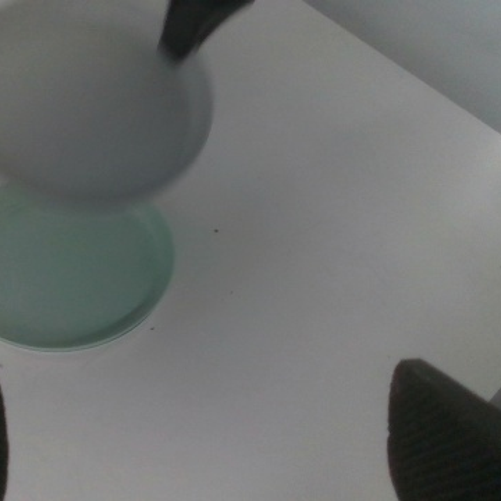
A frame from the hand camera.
Query: At what distance from the camera does the green bowl at pixel (59, 272) appear?
1: 38 cm
2: 53 cm
Result: 2
Query: Measure the gap from the fingertips to the grey bowl at pixel (85, 99).
1: 18 cm
2: 33 cm
Result: 2
Query: how far sideways is the green bowl at pixel (59, 272) from the tool tip
1: left by 10 cm
2: right by 10 cm
Result: 1
